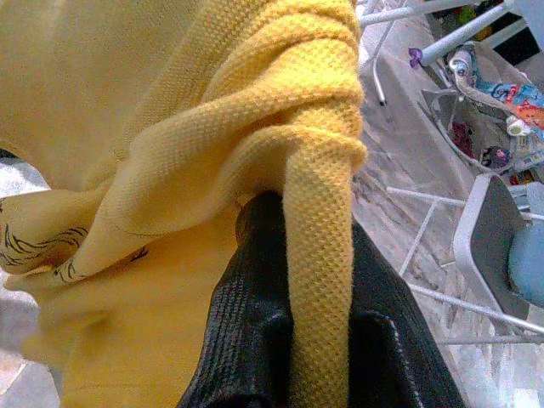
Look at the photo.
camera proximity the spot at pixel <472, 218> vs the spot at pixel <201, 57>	the spot at pixel <201, 57>
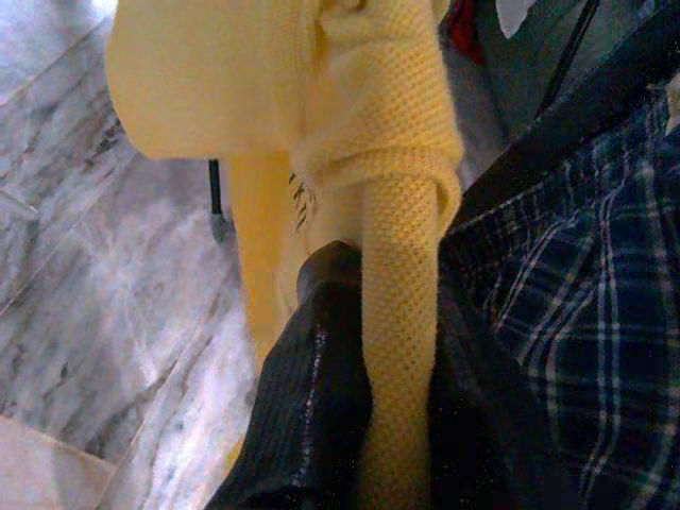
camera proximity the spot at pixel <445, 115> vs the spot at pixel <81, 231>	the spot at pixel <445, 115>
